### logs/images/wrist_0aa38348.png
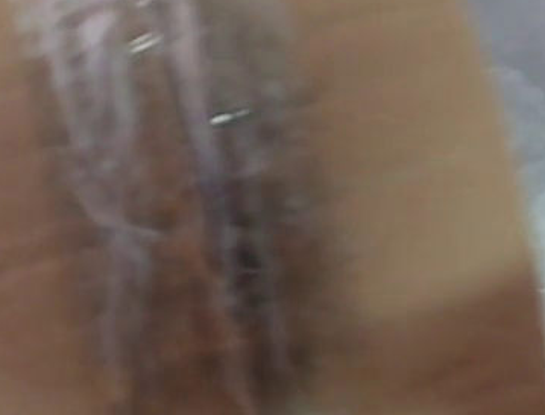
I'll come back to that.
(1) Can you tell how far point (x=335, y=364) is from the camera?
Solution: Approximately 116mm.
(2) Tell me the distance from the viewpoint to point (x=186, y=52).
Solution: About 116mm from the camera.
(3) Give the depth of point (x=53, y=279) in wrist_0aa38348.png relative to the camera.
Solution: It's roughly 113mm from the lens.
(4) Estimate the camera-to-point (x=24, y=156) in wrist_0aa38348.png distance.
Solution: About 113mm from the camera.
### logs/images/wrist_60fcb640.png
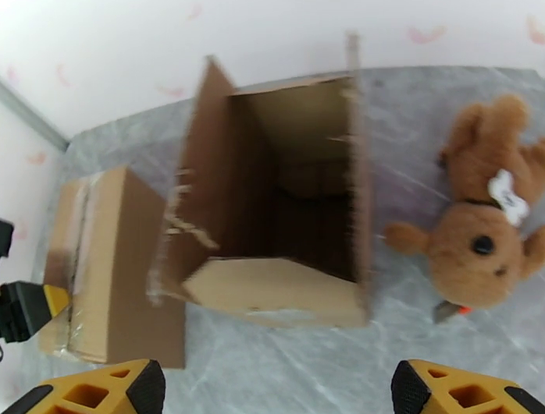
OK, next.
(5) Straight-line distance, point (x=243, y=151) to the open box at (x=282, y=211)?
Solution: About 129mm apart.
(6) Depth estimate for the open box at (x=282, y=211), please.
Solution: Looks like 450mm.
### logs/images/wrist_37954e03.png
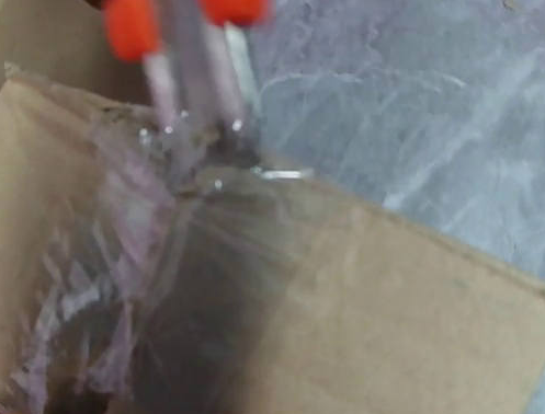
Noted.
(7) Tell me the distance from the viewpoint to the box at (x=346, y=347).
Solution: Depth: 68mm.
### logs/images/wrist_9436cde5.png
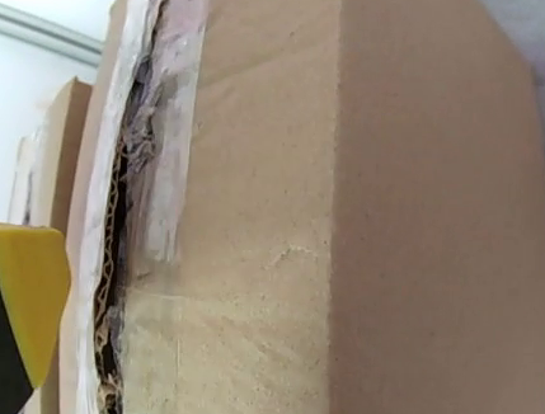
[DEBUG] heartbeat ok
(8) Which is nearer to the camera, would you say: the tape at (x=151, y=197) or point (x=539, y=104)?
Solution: The tape at (x=151, y=197) is nearer.
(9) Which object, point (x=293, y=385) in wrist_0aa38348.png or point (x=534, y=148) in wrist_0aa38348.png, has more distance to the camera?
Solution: Point (x=534, y=148) in wrist_0aa38348.png is further away.
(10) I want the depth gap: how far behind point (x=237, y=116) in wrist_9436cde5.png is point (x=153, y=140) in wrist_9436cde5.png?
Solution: Approximately 23mm.
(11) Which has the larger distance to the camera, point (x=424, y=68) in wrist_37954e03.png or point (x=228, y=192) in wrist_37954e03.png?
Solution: Point (x=424, y=68) in wrist_37954e03.png, I'd say.
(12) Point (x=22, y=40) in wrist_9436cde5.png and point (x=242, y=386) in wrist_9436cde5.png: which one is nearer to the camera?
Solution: It looks like point (x=242, y=386) in wrist_9436cde5.png is nearer.
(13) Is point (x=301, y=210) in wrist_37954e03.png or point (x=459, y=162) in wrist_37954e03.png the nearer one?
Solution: Point (x=301, y=210) in wrist_37954e03.png is the nearer one.
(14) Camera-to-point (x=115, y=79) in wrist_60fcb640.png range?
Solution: Maybe 578mm.
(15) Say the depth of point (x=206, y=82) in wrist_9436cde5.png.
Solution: Depth: 139mm.
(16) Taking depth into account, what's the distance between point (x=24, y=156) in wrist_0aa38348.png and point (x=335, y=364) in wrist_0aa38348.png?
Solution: Around 70mm, point to point.
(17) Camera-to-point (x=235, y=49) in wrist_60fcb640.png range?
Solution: Roughly 519mm.
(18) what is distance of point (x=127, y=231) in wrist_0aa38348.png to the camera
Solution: Depth: 114mm.
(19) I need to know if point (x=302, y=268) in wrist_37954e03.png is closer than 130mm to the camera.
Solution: yes
